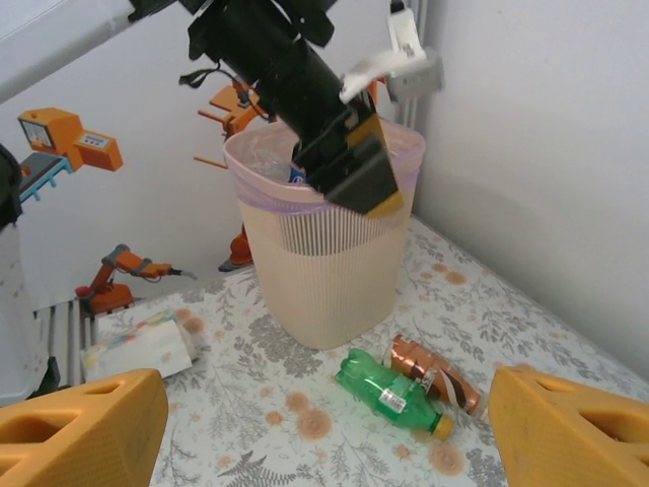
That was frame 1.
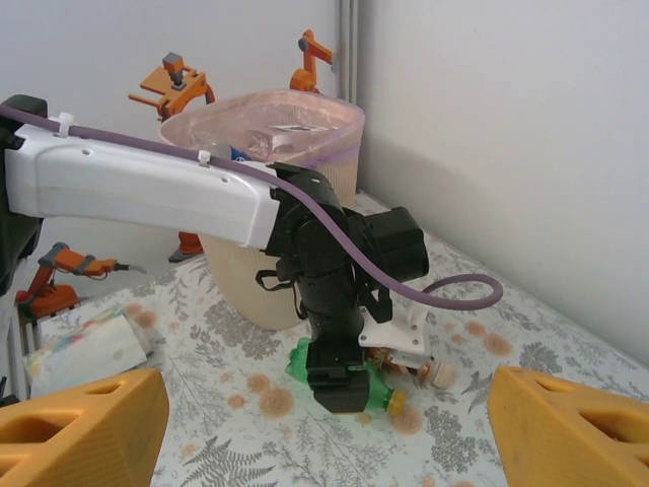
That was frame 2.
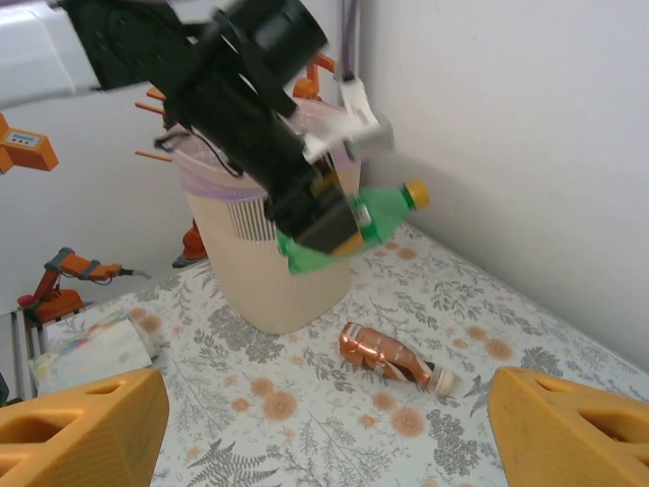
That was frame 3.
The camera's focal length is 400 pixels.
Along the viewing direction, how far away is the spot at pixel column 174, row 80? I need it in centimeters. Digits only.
27.8
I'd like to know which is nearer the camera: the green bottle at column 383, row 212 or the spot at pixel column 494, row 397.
spot at pixel column 494, row 397
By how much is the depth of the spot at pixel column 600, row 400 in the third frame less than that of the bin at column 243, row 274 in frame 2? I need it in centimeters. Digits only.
51.3
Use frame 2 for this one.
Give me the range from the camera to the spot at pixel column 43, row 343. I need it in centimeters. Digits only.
63.8
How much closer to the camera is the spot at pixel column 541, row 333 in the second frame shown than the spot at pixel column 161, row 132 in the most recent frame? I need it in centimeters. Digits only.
9.4
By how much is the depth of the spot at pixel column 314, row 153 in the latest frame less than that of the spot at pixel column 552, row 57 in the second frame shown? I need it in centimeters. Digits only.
22.0
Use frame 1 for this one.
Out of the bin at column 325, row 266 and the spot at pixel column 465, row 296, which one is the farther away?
spot at pixel column 465, row 296
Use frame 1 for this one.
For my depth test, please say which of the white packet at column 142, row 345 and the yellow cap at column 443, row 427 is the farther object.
white packet
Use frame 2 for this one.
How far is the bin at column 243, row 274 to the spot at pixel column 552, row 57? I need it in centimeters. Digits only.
54.2
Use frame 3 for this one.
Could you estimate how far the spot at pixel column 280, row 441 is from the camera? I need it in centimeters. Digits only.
50.7
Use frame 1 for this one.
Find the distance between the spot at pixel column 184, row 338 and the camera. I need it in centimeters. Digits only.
60.3
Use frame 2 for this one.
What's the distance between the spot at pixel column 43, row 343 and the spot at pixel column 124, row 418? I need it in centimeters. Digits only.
71.1
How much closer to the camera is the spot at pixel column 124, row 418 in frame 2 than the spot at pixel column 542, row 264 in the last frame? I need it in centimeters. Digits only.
62.6
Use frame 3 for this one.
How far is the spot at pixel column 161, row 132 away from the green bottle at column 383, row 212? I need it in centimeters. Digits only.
50.8
